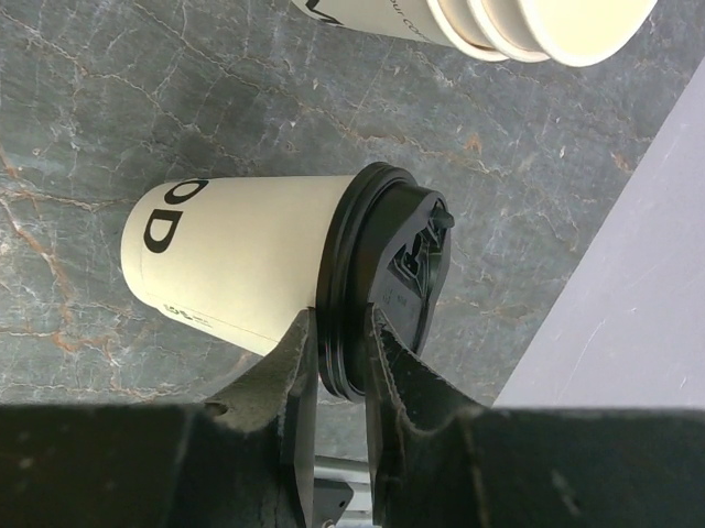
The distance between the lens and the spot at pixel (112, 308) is 235 mm.
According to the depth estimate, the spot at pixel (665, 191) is 530 mm from the camera.
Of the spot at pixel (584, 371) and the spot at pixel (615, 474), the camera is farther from the spot at pixel (584, 371).
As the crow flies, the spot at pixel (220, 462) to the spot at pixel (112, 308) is 221 mm.
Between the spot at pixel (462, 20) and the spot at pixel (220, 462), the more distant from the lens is the spot at pixel (462, 20).
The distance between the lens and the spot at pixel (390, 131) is 299 mm.
